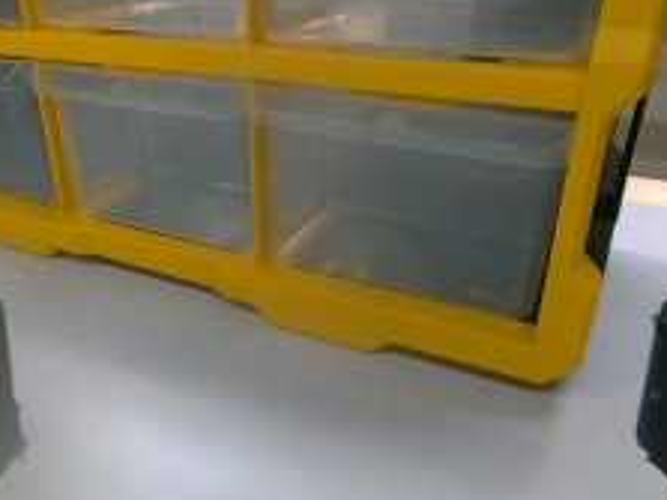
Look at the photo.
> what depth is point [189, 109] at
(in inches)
10 in
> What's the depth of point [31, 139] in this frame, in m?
0.33 m
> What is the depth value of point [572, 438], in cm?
24 cm
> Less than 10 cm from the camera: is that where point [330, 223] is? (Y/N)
N
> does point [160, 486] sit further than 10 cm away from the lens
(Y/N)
Y
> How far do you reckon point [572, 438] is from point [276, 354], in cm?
12 cm
